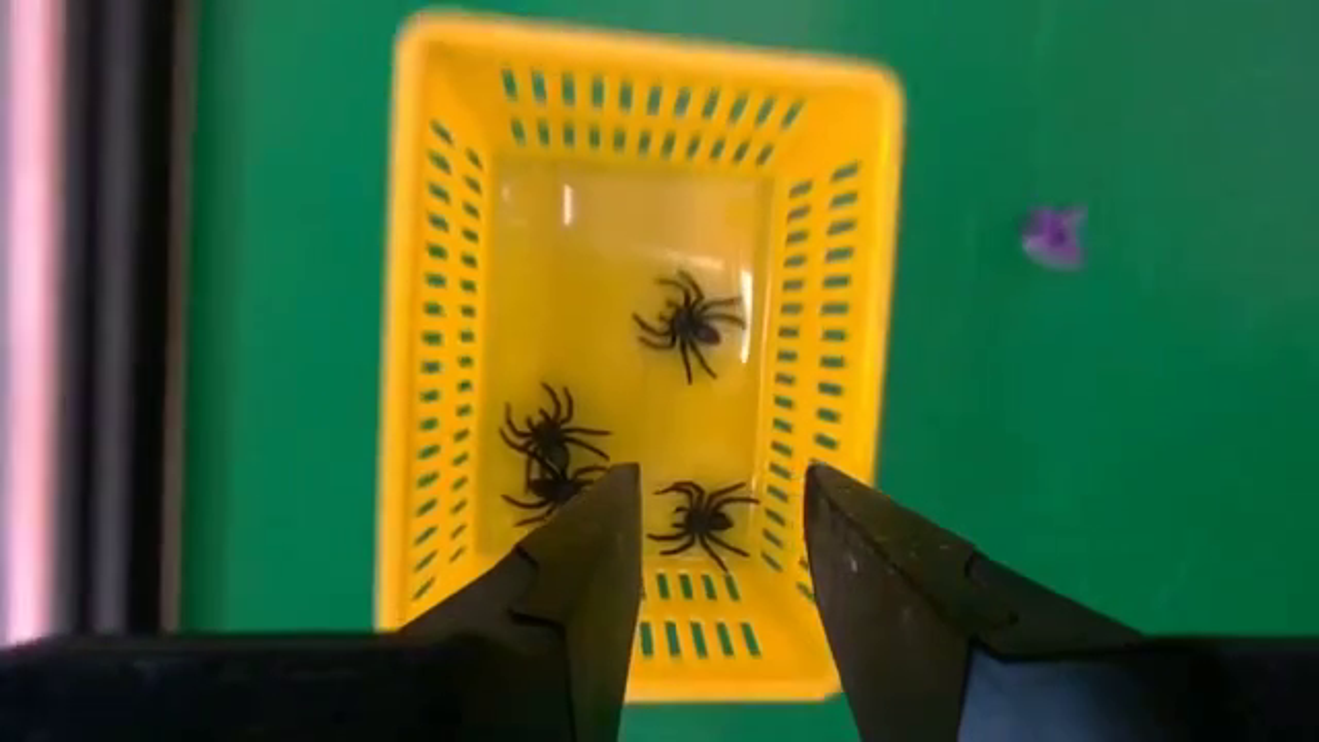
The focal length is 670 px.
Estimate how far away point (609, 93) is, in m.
0.162
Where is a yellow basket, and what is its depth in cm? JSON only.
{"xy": [639, 351], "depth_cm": 20.5}
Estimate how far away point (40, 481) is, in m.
0.181
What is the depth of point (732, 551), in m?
0.210
